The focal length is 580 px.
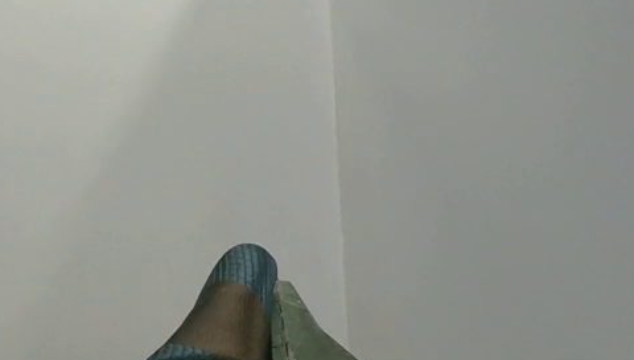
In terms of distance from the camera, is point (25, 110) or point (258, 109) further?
point (258, 109)

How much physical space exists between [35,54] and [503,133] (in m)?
0.593

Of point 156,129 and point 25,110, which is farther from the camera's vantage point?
point 156,129

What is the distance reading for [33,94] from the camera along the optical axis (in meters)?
0.732

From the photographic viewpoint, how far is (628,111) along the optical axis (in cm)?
55.7

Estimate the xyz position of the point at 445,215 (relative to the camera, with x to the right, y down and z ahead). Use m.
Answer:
(0.168, 0.047, 0.771)

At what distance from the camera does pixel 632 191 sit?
562 mm

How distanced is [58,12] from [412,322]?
0.659m

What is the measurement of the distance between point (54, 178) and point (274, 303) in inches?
28.11

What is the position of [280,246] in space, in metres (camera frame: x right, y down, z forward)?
(-0.060, 0.108, 0.923)

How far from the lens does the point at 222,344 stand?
0.310ft

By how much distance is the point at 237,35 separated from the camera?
86.8 cm

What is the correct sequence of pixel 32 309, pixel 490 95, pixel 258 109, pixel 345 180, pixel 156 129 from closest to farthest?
1. pixel 490 95
2. pixel 32 309
3. pixel 156 129
4. pixel 258 109
5. pixel 345 180

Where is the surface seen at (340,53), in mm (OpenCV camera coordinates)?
(34, -198, 930)

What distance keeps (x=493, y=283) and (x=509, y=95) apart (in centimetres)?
22.9

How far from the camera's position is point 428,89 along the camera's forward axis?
2.540 ft

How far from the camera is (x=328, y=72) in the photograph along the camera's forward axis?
952mm

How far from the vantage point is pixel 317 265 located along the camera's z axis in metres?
0.961

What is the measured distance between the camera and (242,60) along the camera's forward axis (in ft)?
2.868

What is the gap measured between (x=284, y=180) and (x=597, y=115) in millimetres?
471

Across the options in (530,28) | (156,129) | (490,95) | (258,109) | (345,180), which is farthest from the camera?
(345,180)

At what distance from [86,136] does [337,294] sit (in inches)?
19.13

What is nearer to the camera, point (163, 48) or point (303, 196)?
point (163, 48)
